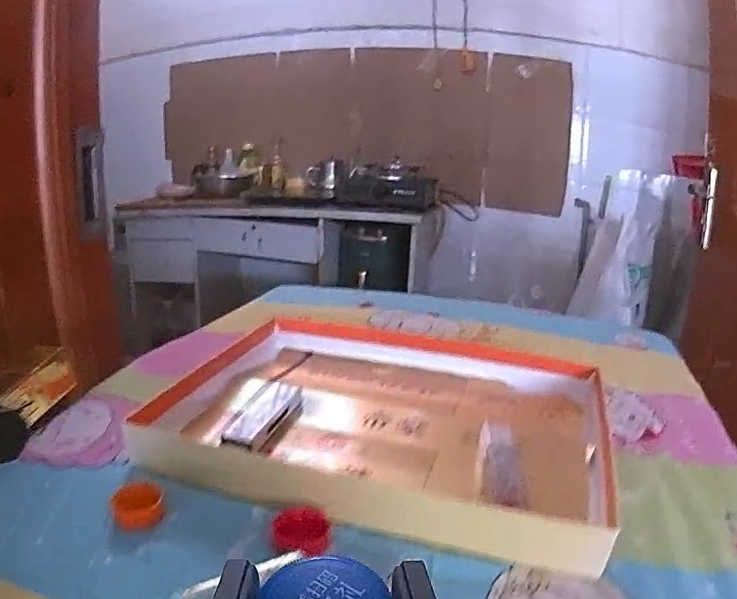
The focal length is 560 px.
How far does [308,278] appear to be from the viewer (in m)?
2.072

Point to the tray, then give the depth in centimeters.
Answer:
(385,500), 27.5 centimeters

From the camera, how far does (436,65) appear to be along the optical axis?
7.170ft

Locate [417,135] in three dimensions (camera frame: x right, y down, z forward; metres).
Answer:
(0.207, -0.691, 2.278)

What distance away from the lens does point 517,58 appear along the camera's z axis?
2.097 metres

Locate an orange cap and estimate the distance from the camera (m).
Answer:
(137,507), 0.282 m

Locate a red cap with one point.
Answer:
(301, 528)

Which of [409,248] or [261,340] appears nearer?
[261,340]

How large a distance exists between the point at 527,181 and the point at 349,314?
5.784 ft

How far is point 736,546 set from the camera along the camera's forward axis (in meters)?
0.270

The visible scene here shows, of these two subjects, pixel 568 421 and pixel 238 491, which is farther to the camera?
pixel 568 421

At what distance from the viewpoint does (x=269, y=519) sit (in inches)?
11.25

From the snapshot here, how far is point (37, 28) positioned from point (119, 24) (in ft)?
8.651

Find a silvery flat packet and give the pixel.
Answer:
(261, 414)

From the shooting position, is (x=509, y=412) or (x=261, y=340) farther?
(x=261, y=340)

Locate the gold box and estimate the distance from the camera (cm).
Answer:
(34, 377), 18.1 cm

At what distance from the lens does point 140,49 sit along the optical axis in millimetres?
2461

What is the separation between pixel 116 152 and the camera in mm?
2628

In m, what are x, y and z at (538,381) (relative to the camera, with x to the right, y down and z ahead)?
(0.145, 0.065, 0.460)

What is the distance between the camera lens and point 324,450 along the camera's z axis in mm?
357

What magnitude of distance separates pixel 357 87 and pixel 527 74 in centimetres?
69.9

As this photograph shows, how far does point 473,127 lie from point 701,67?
1.035 m
